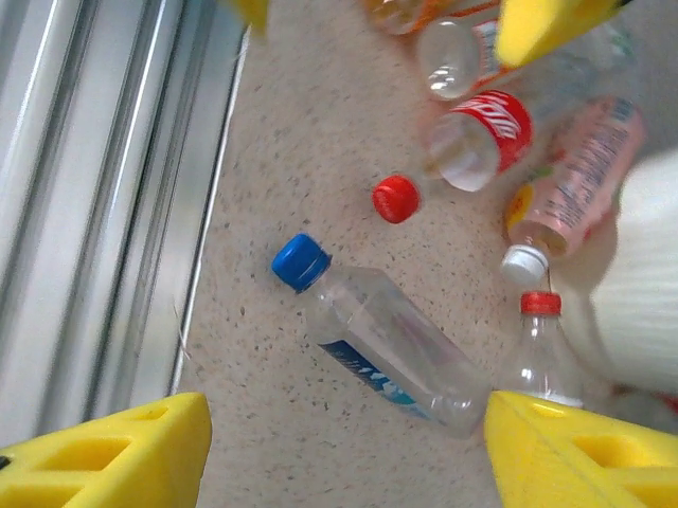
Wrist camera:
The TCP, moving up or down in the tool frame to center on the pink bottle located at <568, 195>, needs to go 0.024m down.
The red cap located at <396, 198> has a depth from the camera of 0.265m.
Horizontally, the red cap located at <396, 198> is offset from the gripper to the right.
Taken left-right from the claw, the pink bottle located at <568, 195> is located 0.173m right.
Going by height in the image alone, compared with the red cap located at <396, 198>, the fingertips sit lower.
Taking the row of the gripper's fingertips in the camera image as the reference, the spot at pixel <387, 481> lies below it.
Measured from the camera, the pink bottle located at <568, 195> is 0.317m away.
